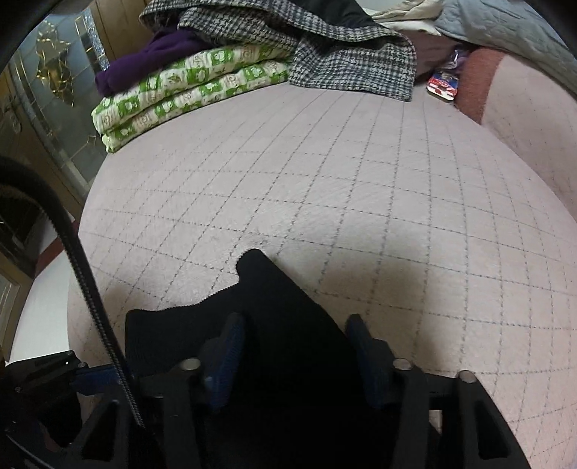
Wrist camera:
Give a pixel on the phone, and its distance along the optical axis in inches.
no phone visible
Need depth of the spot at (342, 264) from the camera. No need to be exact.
4 inches
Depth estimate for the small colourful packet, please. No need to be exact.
12 inches
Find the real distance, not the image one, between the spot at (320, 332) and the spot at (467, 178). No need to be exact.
6 inches
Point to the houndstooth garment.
(347, 61)
